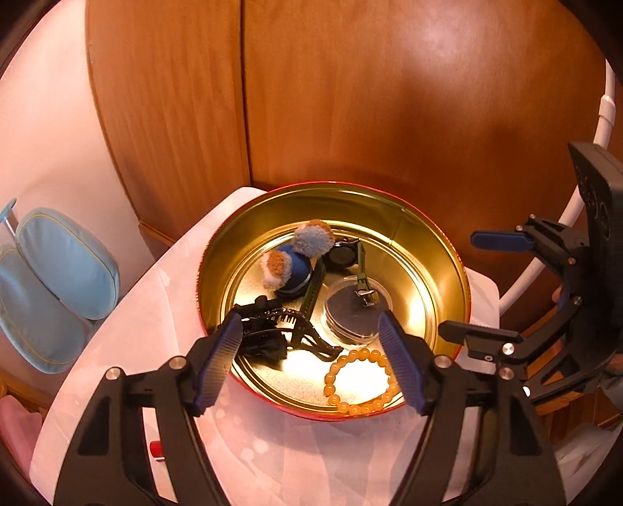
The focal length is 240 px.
Tell me the distance from the camera to the black hair clip located at (x=280, y=323).
(A) 0.455m
(B) 0.229m
B
How far away does the wooden wardrobe located at (x=351, y=97) sit from the point where this was shot?
(A) 0.273m
(B) 0.174m
A
How far does the camera sit from the green-strapped watch located at (x=343, y=255)?
(A) 0.287m
(B) 0.136m
(C) 0.605m
(D) 1.278m
A
